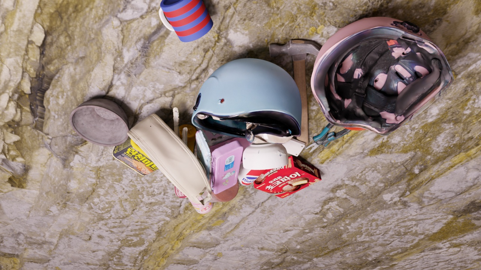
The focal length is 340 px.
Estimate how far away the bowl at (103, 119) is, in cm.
88.5
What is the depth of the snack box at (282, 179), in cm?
103.4
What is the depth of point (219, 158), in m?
0.82
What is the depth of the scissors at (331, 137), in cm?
92.1
